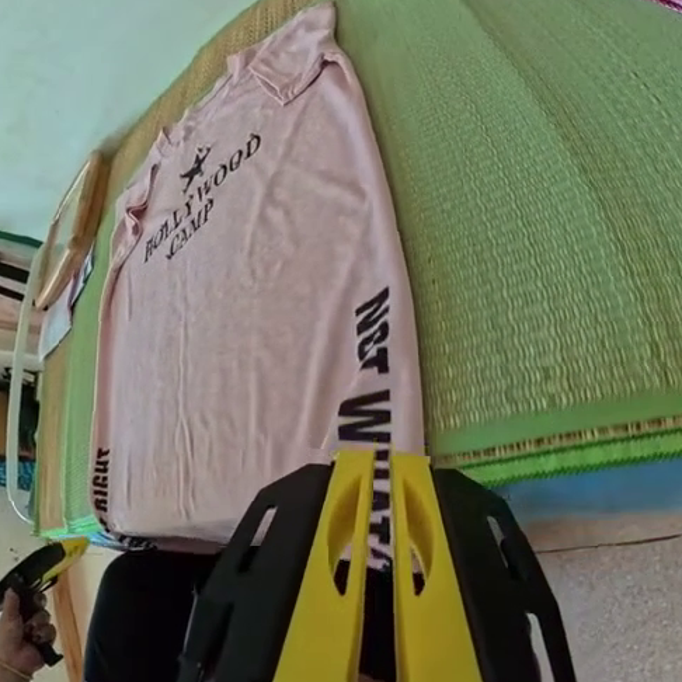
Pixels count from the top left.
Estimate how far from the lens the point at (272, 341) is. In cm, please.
Estimated at 35.8 cm.
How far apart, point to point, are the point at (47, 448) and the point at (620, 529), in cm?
Around 144.7 cm, point to point.
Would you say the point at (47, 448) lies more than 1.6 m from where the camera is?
no
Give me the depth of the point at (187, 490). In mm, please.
It's 388 mm away.
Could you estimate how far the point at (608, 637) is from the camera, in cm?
Somewhere near 47.7 cm.
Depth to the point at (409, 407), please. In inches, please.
About 9.3 in.
